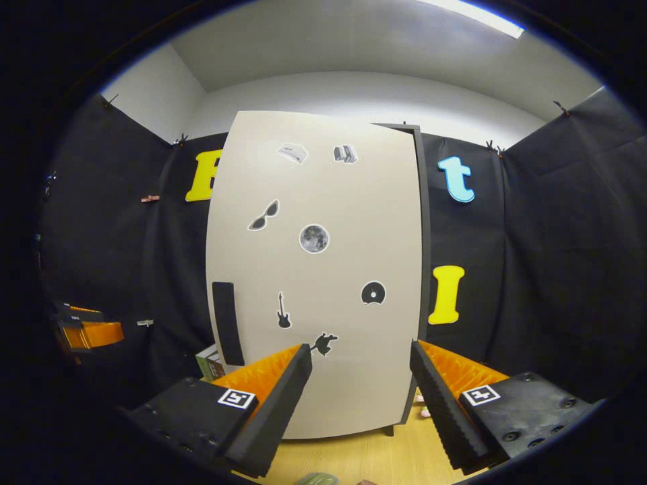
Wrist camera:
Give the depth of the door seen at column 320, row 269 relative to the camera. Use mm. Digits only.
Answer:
328
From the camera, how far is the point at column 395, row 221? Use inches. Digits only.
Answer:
13.7
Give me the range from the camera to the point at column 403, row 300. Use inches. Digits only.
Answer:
13.3
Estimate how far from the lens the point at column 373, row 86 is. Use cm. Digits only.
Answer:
98.7
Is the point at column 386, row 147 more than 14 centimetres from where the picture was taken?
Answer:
Yes.
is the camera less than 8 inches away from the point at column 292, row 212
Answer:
No.
